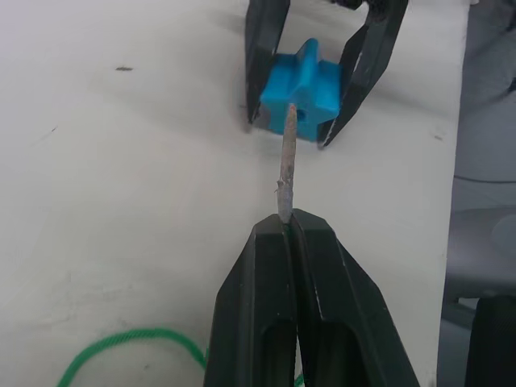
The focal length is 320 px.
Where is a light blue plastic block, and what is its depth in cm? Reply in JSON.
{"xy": [305, 81], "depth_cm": 12.6}
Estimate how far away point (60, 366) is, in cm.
9.5
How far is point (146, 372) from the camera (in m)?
0.096
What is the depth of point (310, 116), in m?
0.137
